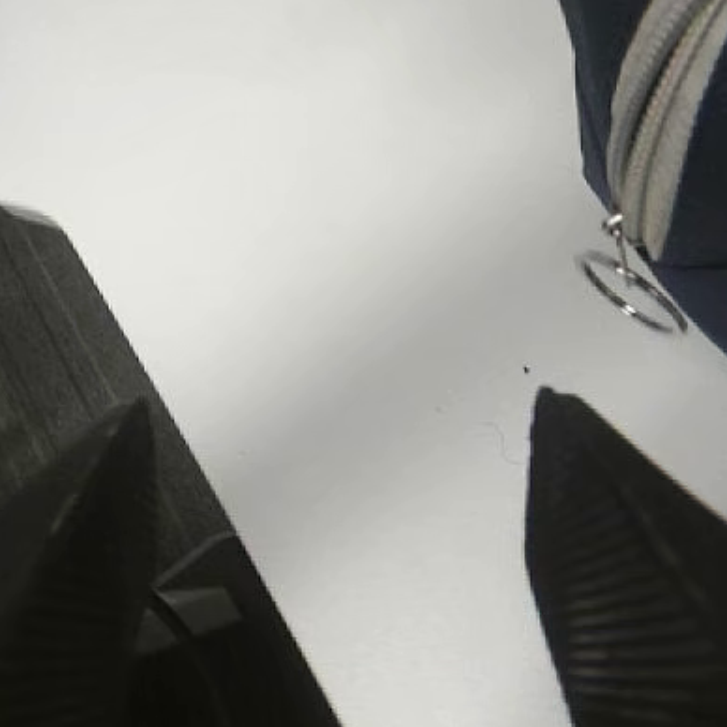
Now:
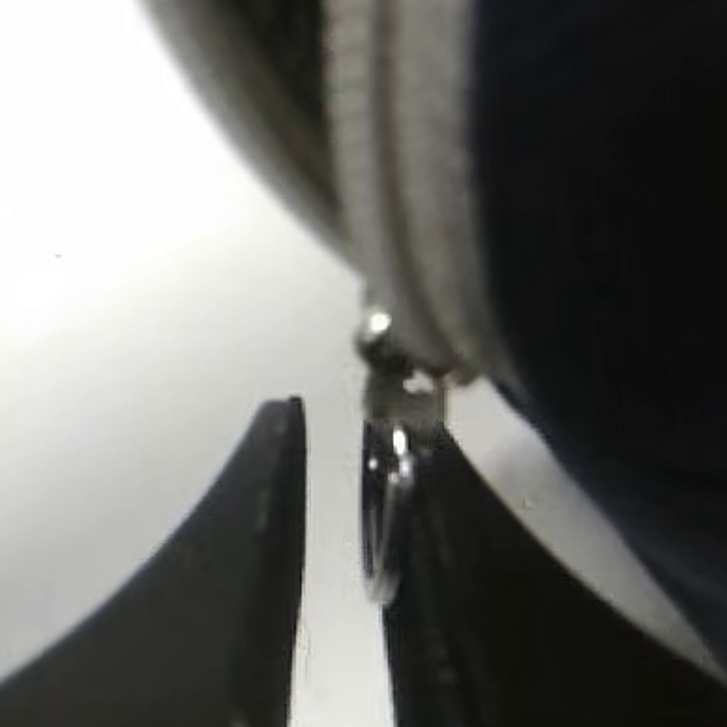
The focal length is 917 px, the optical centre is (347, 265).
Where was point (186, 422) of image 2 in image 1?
[389, 335]
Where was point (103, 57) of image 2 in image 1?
[258, 109]
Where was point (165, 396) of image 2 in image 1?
[370, 322]
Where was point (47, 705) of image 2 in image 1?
on the gripper
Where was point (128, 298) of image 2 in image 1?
[325, 266]
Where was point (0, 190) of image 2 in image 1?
[206, 210]
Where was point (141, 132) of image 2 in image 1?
[302, 156]
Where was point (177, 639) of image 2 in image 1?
on the gripper
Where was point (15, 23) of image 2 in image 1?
[180, 93]
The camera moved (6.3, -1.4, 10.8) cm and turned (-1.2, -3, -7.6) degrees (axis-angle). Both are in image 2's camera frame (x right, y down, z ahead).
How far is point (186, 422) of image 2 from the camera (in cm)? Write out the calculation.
Match in image 1: (389, 335)
Lens distortion: small
Corrected for the turn = (389, 335) rotated by (1.2, 3, 7.6) degrees = (429, 324)
Shift in x = 429 - 186 = 243 px
Pixels from centre = 429 - 347 = 82 px
Depth = (focal length × move right - pixels from centre × move ahead) / shift = (917 × 6.3 - 82 × 10.8) / 243 = (5777.1 - 885.6) / 243 = 4891.5 / 243 = 20.1 cm
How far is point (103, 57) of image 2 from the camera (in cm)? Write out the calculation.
Match in image 1: (258, 109)
Lens distortion: small
Corrected for the turn = (258, 109) rotated by (1.2, 3, 7.6) degrees = (329, 82)
Shift in x = 329 - 103 = 226 px
Pixels from centre = 329 - 347 = -18 px
Depth = (focal length × move right - pixels from centre × move ahead) / shift = (917 × 6.3 - (-18) × 10.8) / 226 = (5777.1 - (-194.4)) / 226 = 5971.5 / 226 = 26.4 cm
